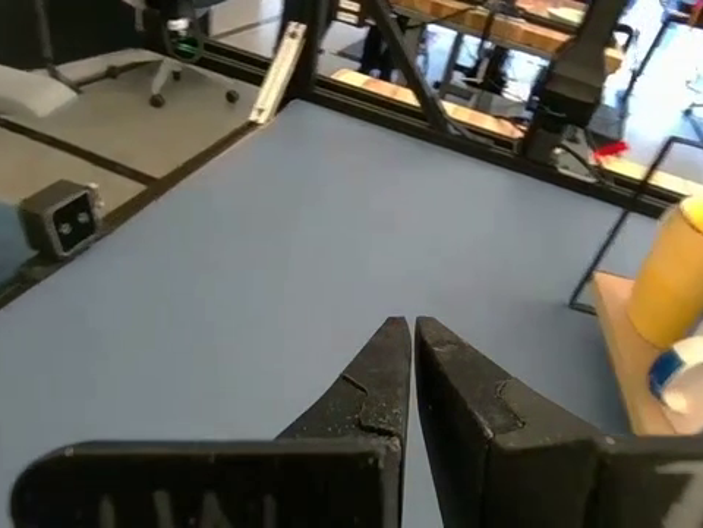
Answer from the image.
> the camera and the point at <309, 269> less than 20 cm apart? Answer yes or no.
no
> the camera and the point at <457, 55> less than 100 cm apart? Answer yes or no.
no
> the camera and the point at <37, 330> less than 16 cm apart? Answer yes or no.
no
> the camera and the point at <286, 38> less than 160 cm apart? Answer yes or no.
yes
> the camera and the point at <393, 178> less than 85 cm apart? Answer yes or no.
yes
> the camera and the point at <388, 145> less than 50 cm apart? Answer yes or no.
no
